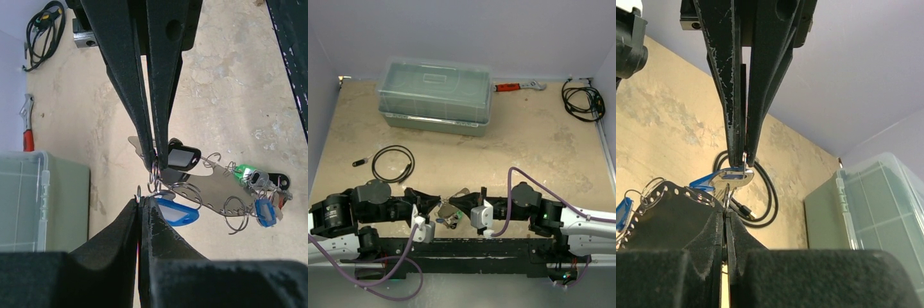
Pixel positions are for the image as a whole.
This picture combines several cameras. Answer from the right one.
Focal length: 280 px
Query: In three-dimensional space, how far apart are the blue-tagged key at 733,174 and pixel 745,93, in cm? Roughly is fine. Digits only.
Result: 4
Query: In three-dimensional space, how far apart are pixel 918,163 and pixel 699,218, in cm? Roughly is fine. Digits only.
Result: 79
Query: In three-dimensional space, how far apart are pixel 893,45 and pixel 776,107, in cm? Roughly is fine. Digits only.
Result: 32
